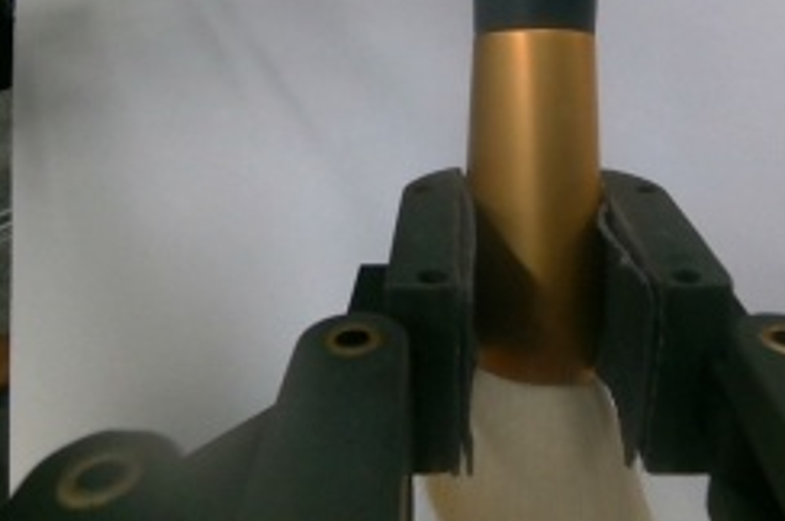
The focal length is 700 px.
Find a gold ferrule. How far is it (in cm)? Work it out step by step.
Position in the image: (535, 184)
Opposite edges: (534, 30), (534, 381)
Apparent size = 381 - 30 = 351 px
Actual size ≈ 4.0 cm
Distance from the camera = focal length × actual size / apparent size = 700 × 4.0 / 351 = 8.0 cm
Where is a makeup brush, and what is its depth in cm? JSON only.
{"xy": [545, 512], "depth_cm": 7.8}
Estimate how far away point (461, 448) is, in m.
0.069
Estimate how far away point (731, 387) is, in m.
0.063
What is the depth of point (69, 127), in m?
0.336
